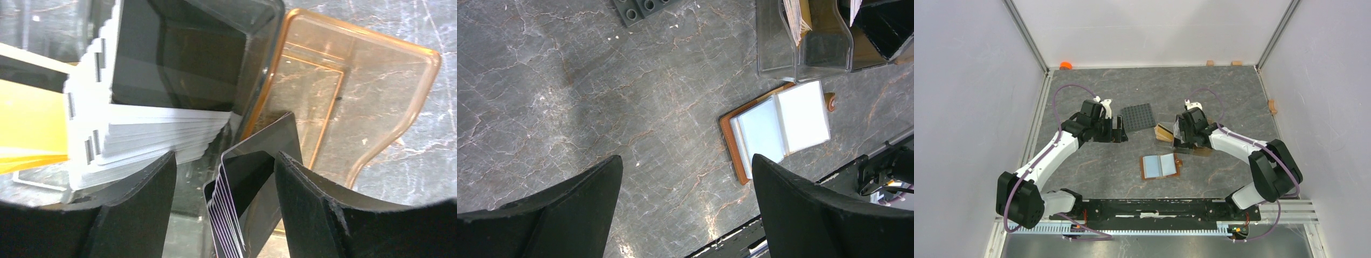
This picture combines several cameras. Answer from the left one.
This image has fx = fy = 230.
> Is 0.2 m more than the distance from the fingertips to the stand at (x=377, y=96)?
yes
